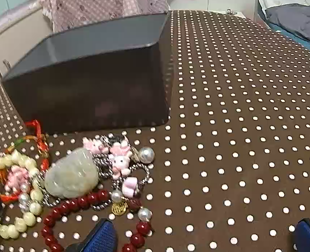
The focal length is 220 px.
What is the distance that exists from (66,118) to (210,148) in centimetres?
12.2

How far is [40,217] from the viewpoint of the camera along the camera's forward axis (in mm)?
136

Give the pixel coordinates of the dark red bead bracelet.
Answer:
(89, 211)

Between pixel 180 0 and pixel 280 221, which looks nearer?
pixel 280 221

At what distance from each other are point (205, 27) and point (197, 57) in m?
0.118

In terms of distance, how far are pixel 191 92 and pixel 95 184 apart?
0.402 ft

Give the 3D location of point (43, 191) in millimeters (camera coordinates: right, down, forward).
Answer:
(-84, 43, 144)

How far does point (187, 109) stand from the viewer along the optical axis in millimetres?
191

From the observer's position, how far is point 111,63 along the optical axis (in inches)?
5.72

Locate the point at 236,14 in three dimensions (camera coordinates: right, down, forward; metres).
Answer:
(0.550, -0.843, 1.435)

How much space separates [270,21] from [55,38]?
4.644 feet

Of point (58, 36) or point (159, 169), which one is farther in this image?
point (58, 36)

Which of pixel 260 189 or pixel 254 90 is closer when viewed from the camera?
pixel 260 189

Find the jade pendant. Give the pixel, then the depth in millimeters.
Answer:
(71, 177), 139 millimeters

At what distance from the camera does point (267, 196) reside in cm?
11.9

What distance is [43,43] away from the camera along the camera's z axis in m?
0.216

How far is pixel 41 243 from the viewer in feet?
0.397

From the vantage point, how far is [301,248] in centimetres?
7.8

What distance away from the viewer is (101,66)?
147 millimetres
